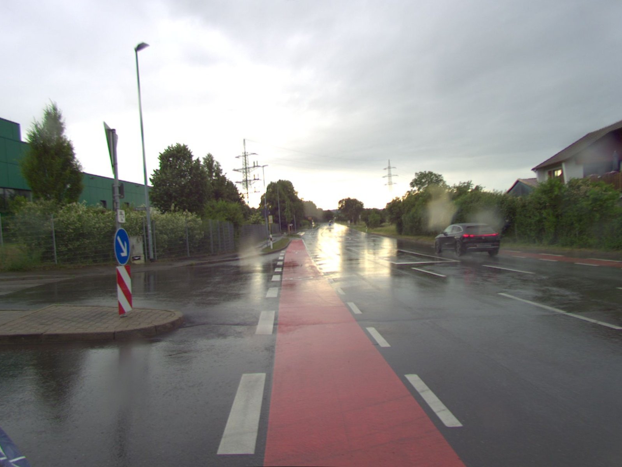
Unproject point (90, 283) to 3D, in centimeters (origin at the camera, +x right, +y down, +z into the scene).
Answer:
(-963, 214, 1650)

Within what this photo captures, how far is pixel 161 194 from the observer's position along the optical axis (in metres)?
26.1

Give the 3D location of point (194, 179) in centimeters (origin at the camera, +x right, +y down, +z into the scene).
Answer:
(-807, -362, 2636)

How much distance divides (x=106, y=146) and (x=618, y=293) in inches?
830

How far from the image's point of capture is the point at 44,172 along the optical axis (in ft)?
59.3

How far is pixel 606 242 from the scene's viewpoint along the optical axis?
18.5 metres

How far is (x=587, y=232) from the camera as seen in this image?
19.3 m

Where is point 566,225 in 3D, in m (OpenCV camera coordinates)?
(13.14, -0.40, 20.67)

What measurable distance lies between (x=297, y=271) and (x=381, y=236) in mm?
41235

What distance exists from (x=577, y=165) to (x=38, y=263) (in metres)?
35.5

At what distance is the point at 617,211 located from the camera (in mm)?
17824

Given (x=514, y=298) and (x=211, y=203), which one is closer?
(x=514, y=298)

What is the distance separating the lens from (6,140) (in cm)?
2401

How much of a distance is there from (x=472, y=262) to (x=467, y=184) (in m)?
66.9

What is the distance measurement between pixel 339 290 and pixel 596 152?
30.0 metres

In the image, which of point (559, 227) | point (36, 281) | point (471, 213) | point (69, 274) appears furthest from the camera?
point (471, 213)

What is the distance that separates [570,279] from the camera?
20.4 meters

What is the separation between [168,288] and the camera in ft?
65.6

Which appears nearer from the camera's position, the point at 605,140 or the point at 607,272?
the point at 607,272

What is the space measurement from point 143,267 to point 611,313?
21667 millimetres

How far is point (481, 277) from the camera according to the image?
17190 mm

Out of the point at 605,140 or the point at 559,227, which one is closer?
the point at 559,227

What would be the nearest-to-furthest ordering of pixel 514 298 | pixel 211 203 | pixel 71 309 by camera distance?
pixel 514 298 < pixel 71 309 < pixel 211 203
